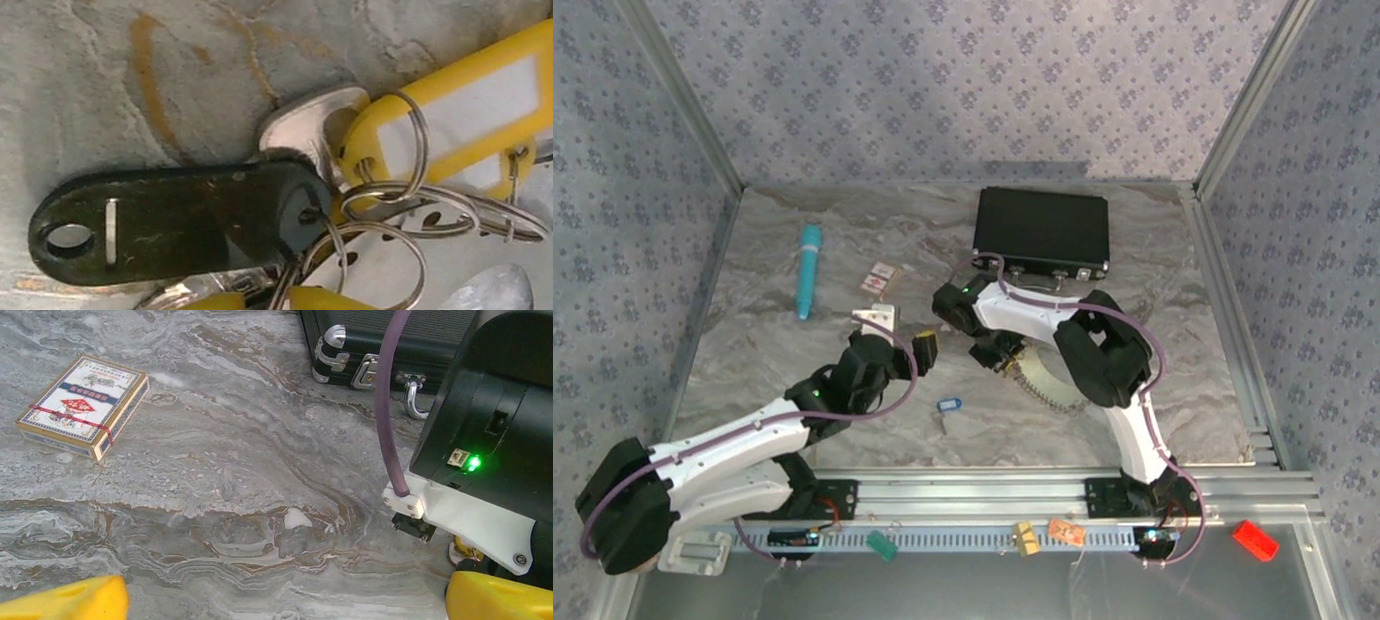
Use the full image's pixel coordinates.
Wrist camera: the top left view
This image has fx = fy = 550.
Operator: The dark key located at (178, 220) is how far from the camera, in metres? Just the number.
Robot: 0.087
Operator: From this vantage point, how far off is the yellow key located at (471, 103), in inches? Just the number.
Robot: 3.7
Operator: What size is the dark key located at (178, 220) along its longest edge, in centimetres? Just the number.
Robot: 4.9
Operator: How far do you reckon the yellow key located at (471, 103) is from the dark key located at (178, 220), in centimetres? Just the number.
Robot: 5.4
